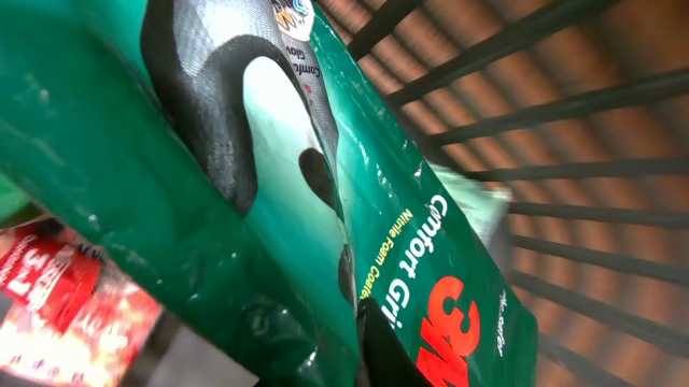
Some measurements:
range to the surface at (50, 298):
0.14m
the surface at (546, 353) depth (from camera):
0.19m
depth at the surface at (664, 188):
0.13m
distance from camera to the surface at (607, 221):
0.17m
the surface at (507, 46) depth:
0.13m
